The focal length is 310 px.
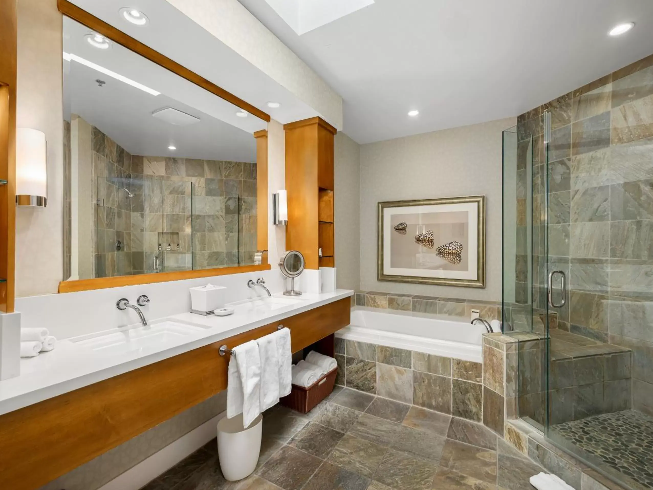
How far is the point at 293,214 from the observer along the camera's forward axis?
110 inches

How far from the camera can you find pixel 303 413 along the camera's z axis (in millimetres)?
2445

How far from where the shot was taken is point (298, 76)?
7.27ft

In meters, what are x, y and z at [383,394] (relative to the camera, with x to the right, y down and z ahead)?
(0.49, 1.30, 2.70)

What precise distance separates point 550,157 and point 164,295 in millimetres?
2636

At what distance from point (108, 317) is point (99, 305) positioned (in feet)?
0.25

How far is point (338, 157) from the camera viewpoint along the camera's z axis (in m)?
3.54

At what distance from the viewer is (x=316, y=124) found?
2.64m

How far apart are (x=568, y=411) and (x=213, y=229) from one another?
259 cm

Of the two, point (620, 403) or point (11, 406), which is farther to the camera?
point (620, 403)

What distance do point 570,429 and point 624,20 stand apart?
245 centimetres

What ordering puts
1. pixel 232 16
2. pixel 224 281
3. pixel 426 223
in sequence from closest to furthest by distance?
1. pixel 232 16
2. pixel 224 281
3. pixel 426 223

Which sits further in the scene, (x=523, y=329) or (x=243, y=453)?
(x=523, y=329)

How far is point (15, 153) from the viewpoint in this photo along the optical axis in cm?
99

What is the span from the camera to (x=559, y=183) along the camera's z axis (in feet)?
7.00

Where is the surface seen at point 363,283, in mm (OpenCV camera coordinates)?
(489, 500, 4059)

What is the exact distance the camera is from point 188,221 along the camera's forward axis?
196 cm

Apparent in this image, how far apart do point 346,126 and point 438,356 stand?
2.55 metres

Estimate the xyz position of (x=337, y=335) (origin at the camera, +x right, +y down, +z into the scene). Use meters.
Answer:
(0.10, 0.85, 2.90)

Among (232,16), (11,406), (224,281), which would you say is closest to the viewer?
(11,406)

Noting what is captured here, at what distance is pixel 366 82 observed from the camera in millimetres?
2536

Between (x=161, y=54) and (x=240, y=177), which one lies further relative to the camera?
(x=240, y=177)

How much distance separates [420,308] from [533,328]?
1.33m
